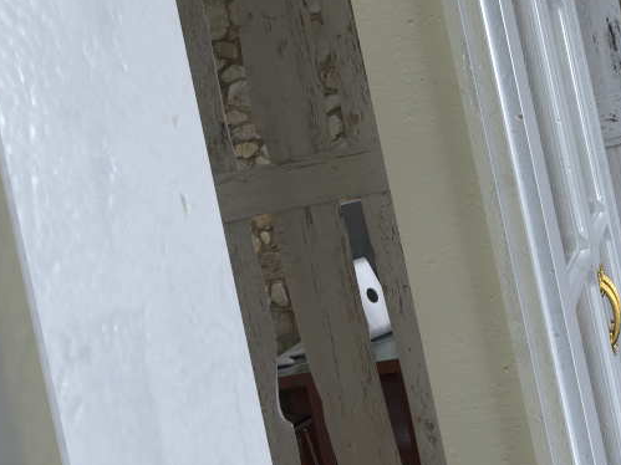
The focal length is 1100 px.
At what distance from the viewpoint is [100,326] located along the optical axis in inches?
8.8

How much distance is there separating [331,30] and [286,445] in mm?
1017

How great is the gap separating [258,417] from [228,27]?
18.2 ft

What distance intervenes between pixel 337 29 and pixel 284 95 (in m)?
0.20

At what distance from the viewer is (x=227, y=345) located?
0.92 feet

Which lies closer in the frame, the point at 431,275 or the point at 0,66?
the point at 0,66

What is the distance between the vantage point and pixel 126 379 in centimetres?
23

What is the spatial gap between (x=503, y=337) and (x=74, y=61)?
2.62 ft

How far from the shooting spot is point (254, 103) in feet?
8.72

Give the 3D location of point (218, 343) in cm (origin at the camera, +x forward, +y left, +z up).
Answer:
(28, 2, -3)

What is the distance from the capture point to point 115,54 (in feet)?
0.82

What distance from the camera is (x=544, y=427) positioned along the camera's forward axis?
0.98 meters

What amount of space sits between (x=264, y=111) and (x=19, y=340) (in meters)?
2.47

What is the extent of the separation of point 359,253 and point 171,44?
3.68 meters

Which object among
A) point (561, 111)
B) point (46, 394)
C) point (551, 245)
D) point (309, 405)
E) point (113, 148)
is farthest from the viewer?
point (309, 405)

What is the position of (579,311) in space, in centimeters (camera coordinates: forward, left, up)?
(136, -33, -10)

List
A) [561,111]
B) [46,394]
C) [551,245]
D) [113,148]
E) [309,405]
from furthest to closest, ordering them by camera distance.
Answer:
[309,405] → [561,111] → [551,245] → [113,148] → [46,394]

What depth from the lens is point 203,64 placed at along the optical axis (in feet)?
8.81

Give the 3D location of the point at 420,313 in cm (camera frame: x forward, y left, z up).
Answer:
(101, -10, -7)

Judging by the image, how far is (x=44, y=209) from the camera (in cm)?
21

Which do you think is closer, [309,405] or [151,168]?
[151,168]

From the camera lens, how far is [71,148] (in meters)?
0.23

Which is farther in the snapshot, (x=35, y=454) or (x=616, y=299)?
(x=616, y=299)
